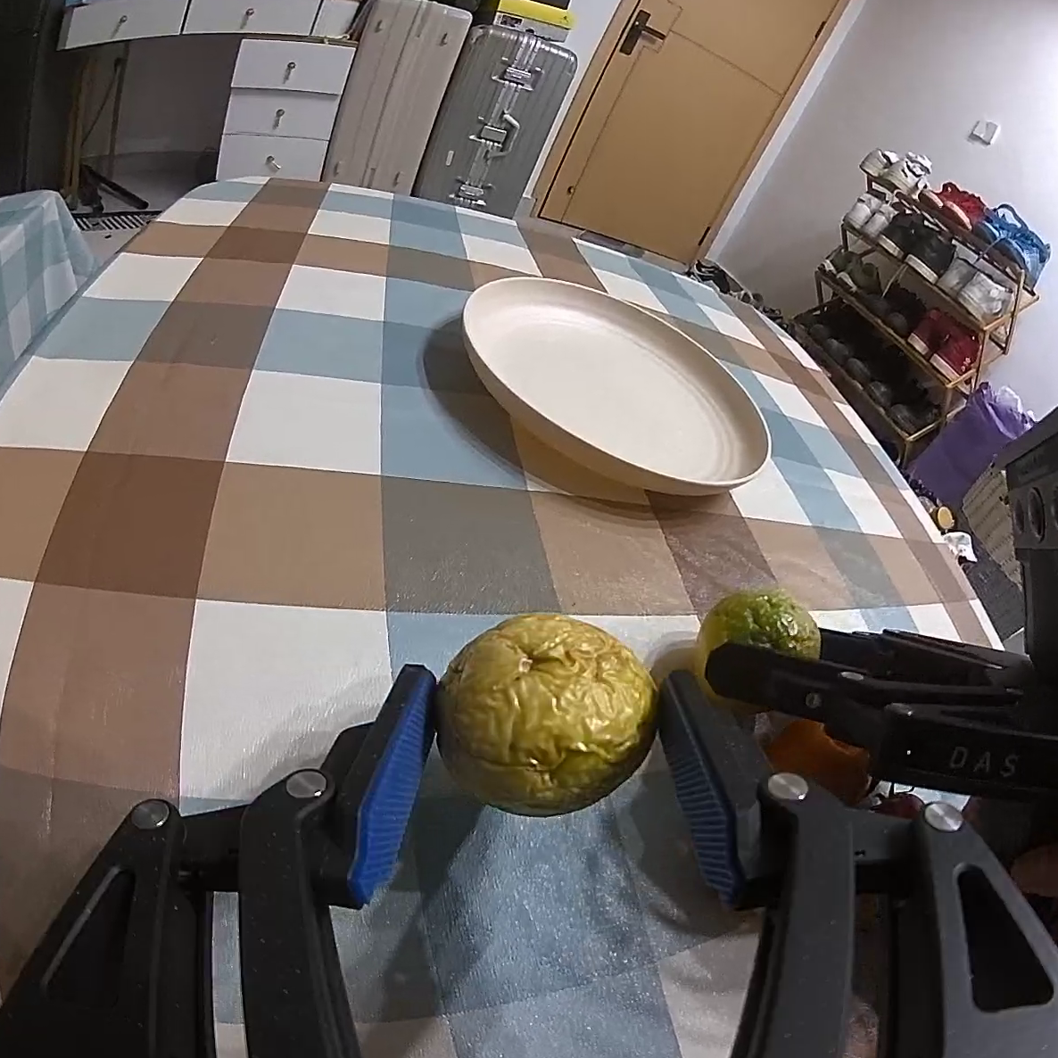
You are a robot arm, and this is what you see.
**Question:** In camera depth, does carrying the shoe rack at (919, 300) to the empty cream plate at (615, 389) take it farther from the lens or closer to the lens?
**Answer:** closer

**Question:** With respect to the empty cream plate at (615, 389), is the shoe rack at (919, 300) on the right or the left as seen in the photo?
**Answer:** right

**Question:** Which way along the image's horizontal axis does the shoe rack at (919, 300) need to go to meet the wrinkled yellow-green fruit at (549, 723)? Reply with left or right.
**Answer:** left

